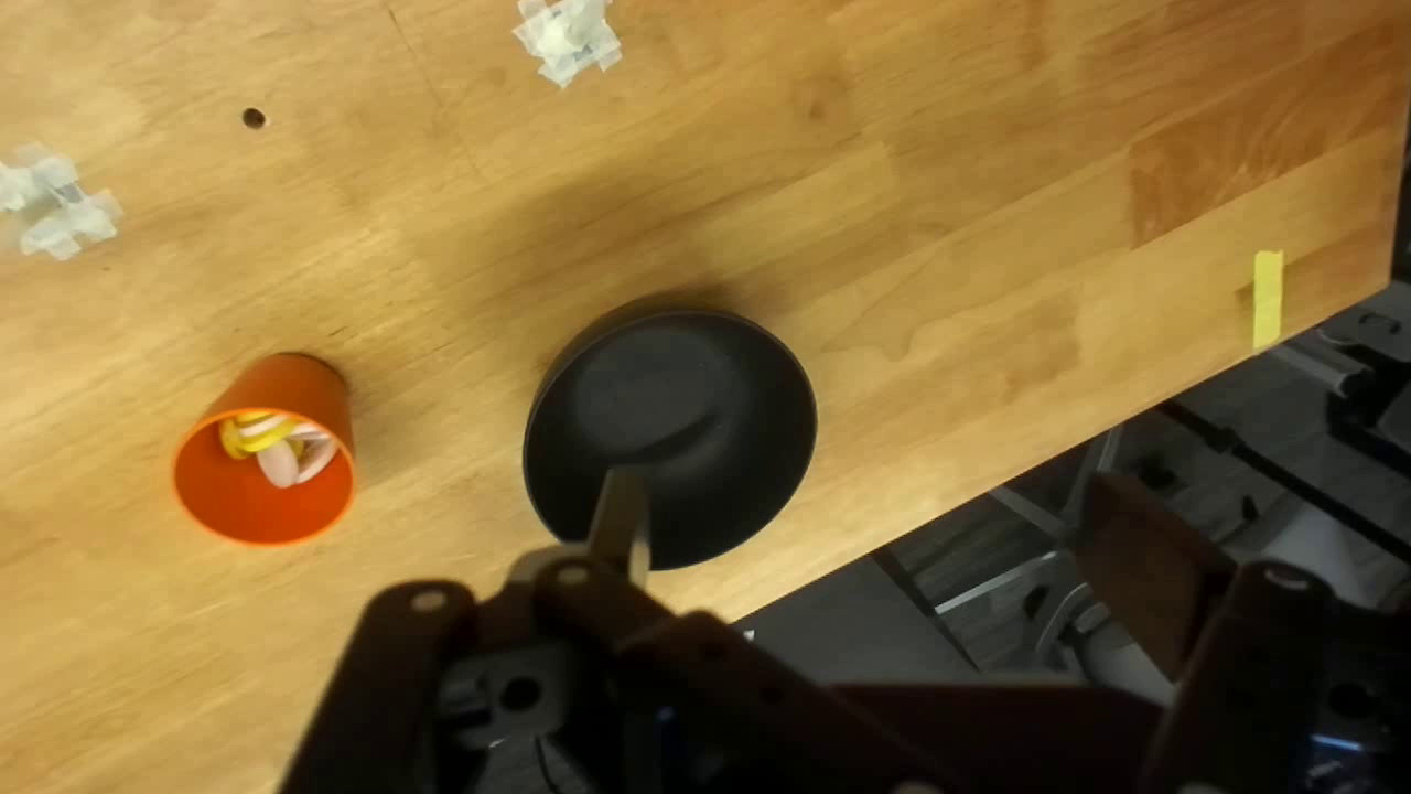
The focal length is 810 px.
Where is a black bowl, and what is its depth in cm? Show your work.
Position in the image: (674, 398)
Edges: (539, 393), (803, 476)
Apparent size = sqrt((803 - 539)**2 + (476 - 393)**2) = 277 px
Actual size ~ 16.3 cm
Distance from the camera = focal length * actual size / apparent size = 810 * 16.3 / 277 = 47.7 cm
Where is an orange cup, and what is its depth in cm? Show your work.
Position in the image: (261, 514)
Edges: (264, 358), (264, 544)
Apparent size = 544 - 358 = 186 px
Actual size ~ 9.4 cm
Distance from the camera = focal length * actual size / apparent size = 810 * 9.4 / 186 = 40.9 cm
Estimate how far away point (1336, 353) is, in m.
0.882
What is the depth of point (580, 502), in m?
0.492
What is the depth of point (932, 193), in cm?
49.5
